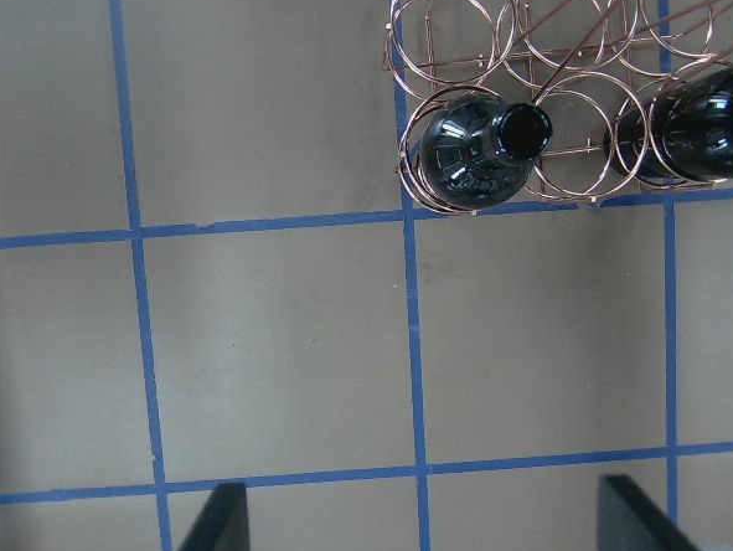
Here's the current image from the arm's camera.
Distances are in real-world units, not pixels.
[INFO] spatial distance the spot at pixel (466,521) to the spot at pixel (700,547): 9.1 in
[INFO] the spot at pixel (623,93) to the spot at pixel (677,360) dist: 9.9 in
[INFO] the spot at pixel (700,547) distance from viewpoint: 21.5 in
[INFO] viewer distance to the spot at pixel (623,93): 19.8 in
[INFO] depth to the spot at pixel (481,283): 20.5 in
[INFO] the spot at pixel (277,268) distance from lens: 20.5 in
